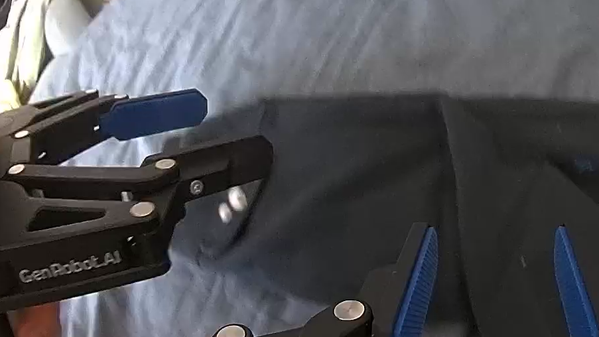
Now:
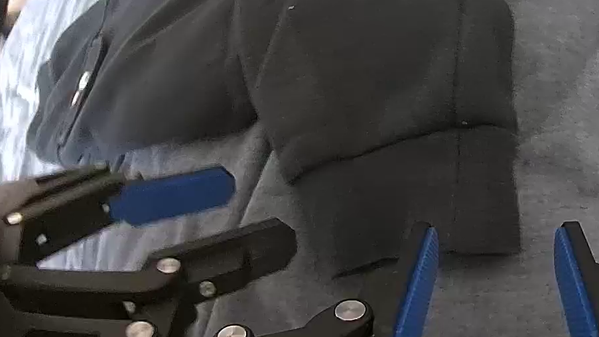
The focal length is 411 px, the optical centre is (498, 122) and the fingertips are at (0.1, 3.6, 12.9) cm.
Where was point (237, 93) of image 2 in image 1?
[451, 293]
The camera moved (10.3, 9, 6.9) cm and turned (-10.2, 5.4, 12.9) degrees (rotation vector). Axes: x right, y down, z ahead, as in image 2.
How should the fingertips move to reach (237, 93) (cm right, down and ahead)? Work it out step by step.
In image 1: (451, 293)
Lens distortion: too large to triangulate
Depth ≈ 18.8 cm
Right of the camera ≈ -14.0 cm
Down from the camera ≈ -1.6 cm
Offset = (right, down, depth) - fingertips = (-14.0, -1.6, 18.8) - (0.1, 3.6, 12.9) = (-14.1, -5.2, 5.9) cm
Between the fingers? no
